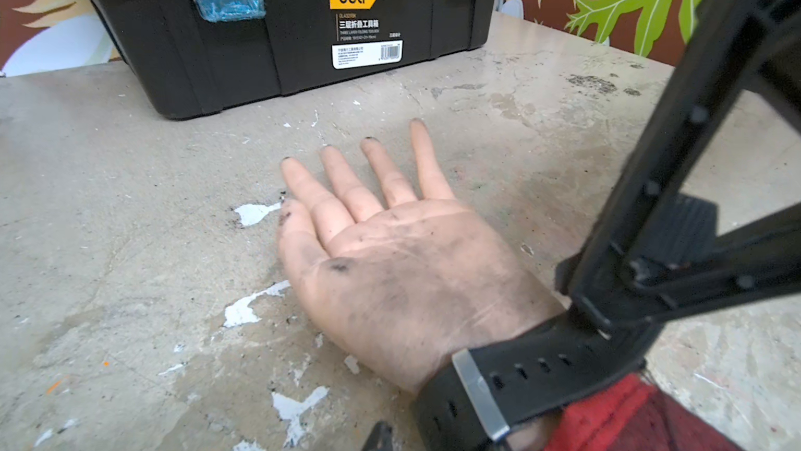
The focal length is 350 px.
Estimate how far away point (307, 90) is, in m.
0.353
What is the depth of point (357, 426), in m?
0.138
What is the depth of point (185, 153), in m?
0.262
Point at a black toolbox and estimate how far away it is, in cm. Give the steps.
Pixel: (328, 33)
Edges: (106, 27), (488, 27)
Span in the image = 488 - 106 = 382 px
Real span: about 38.6 cm
Depth = focal length * real span / span in the image = 350 * 38.6 / 382 = 35.4 cm
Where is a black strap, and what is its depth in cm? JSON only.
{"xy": [544, 370], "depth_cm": 9.3}
